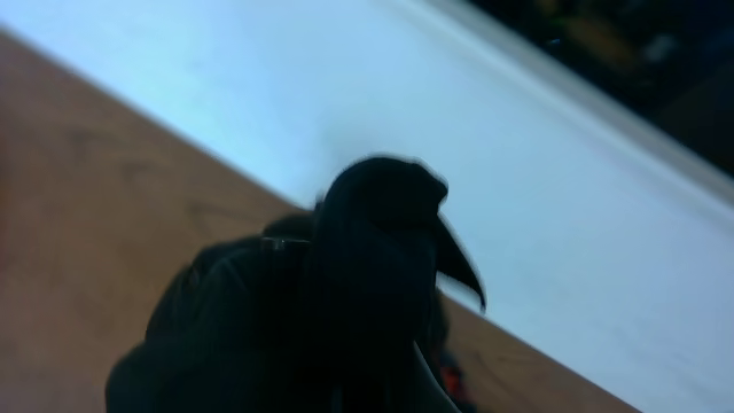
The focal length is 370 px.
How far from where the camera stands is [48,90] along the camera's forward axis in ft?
1.84

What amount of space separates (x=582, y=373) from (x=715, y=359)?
18.9 centimetres

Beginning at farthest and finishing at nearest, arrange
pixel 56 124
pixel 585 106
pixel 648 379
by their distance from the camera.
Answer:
pixel 648 379, pixel 56 124, pixel 585 106

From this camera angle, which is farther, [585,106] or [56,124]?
[56,124]

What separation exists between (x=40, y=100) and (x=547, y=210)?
736mm

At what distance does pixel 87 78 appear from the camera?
600mm

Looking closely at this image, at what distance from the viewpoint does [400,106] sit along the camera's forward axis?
447mm

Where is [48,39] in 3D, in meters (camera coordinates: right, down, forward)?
(-0.489, -0.257, 0.573)

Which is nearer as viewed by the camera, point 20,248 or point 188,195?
point 20,248

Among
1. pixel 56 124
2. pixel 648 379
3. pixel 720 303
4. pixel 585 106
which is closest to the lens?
pixel 585 106

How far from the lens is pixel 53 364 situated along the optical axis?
1.263 ft

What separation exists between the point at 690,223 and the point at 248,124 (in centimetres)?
57.4

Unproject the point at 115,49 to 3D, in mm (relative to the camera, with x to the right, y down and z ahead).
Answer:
(-365, -228, 541)

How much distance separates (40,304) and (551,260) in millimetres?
634

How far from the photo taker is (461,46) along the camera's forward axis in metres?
0.38

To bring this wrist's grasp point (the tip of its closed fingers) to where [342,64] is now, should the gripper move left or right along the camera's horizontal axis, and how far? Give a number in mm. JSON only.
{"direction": "left", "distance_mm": 25}

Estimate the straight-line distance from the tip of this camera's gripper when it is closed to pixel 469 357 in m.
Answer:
0.57

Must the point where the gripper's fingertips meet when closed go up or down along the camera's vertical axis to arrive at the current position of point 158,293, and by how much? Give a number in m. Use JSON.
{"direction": "down", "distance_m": 0.076}

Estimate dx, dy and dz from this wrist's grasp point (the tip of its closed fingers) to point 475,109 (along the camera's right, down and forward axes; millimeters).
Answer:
(126, -142, 324)

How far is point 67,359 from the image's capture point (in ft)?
1.28

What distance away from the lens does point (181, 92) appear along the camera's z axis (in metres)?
0.55

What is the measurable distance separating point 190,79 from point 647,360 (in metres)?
0.82

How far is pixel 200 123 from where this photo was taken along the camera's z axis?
0.58m

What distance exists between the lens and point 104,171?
0.53m

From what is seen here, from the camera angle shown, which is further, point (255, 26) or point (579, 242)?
point (579, 242)

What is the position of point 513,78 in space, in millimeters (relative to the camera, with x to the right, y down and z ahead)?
(155, -131, 384)

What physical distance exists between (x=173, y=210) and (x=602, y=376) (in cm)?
76.4
